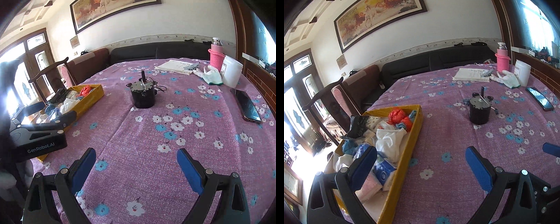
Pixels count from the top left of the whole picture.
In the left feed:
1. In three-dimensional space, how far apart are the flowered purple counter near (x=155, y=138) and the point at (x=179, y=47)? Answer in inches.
60.2 in
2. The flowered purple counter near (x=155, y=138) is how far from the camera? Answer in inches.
7.5 in
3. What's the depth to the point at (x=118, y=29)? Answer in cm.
136.6 cm
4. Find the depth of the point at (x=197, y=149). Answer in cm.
15.4 cm
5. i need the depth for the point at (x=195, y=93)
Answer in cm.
27.0 cm
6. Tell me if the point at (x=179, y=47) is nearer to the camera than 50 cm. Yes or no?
no
